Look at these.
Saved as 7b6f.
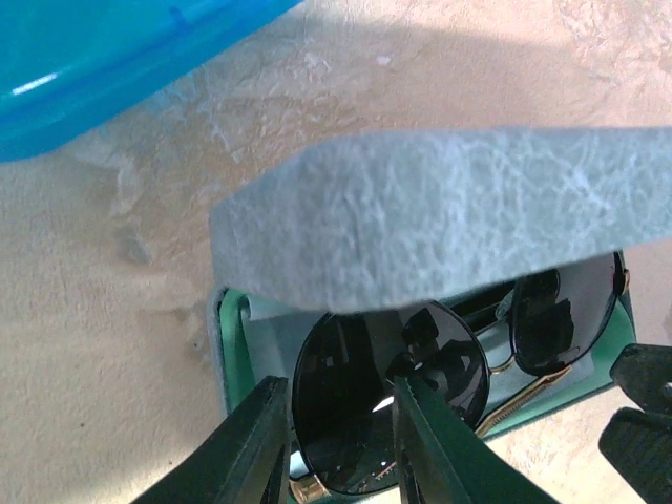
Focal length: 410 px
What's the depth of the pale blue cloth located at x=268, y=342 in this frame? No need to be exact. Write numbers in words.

Four inches

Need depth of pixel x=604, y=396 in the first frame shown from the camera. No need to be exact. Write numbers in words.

Seven inches

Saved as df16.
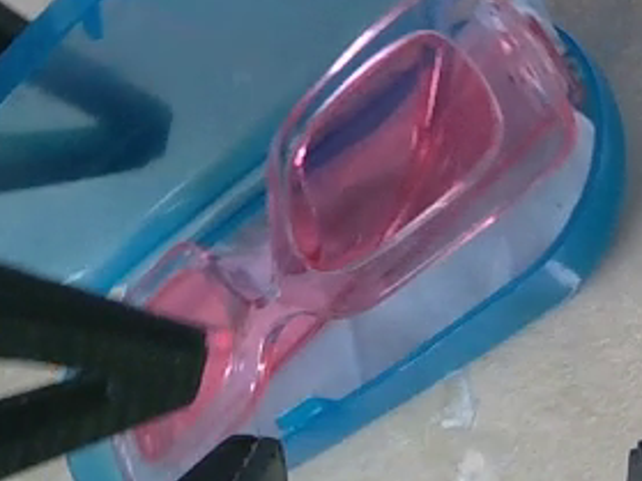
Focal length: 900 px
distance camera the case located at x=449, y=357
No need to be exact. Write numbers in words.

Seven inches

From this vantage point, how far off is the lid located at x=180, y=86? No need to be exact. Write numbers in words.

Seven inches

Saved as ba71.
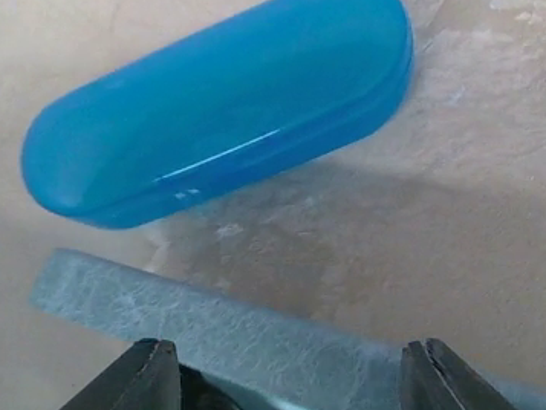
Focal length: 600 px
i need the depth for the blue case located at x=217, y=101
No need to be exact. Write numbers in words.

Eight inches

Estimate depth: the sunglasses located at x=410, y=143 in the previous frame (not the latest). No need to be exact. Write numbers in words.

Seven inches

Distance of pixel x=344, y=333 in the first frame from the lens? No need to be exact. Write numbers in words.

Four inches

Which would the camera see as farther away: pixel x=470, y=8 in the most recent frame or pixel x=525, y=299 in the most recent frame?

Pixel x=470, y=8 in the most recent frame

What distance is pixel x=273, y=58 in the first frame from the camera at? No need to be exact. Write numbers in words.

Five inches

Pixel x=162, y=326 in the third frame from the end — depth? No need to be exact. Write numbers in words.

Four inches

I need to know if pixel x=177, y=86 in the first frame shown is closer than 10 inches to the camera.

Yes

